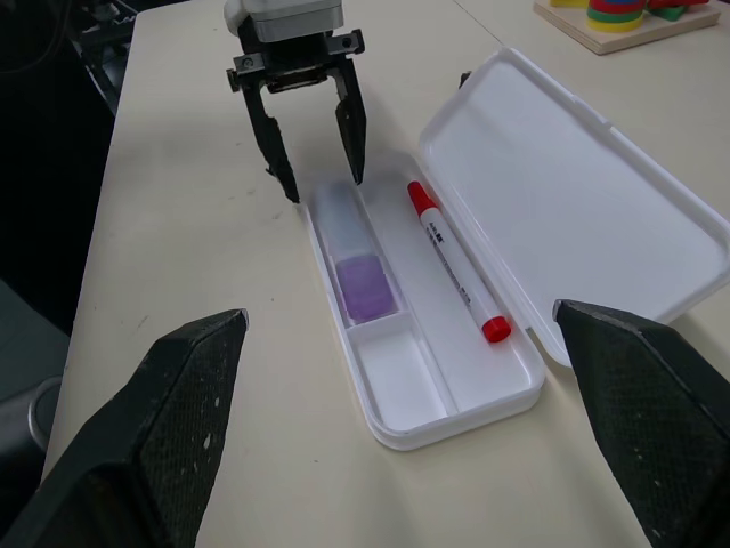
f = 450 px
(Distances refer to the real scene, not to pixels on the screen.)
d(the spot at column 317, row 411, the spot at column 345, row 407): 14 mm
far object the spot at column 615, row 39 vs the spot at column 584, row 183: the spot at column 615, row 39
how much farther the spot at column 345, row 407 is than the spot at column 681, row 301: 46 mm
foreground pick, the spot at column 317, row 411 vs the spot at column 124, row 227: the spot at column 317, row 411
